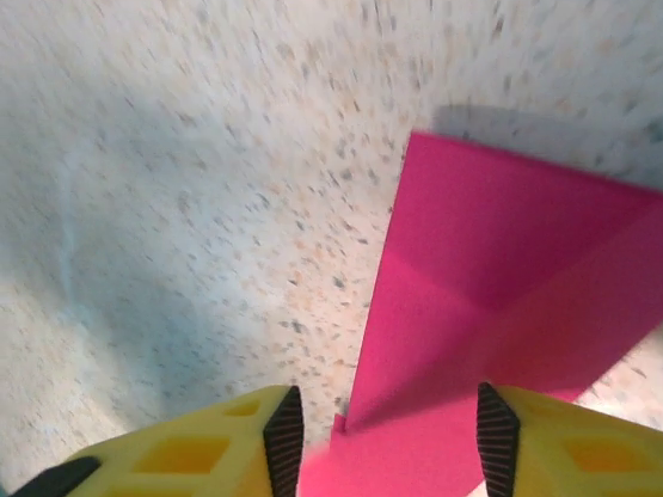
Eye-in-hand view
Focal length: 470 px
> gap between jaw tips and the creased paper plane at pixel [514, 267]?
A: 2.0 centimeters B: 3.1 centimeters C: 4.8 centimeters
C: 4.8 centimeters
